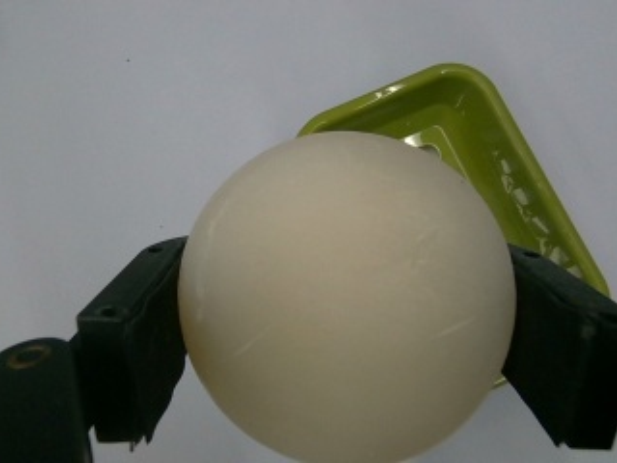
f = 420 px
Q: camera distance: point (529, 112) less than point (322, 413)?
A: no
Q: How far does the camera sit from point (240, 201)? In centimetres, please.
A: 7.8 centimetres
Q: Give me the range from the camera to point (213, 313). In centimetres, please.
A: 7.8 centimetres
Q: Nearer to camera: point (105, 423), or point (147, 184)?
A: point (105, 423)
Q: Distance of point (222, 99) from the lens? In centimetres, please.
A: 22.0 centimetres
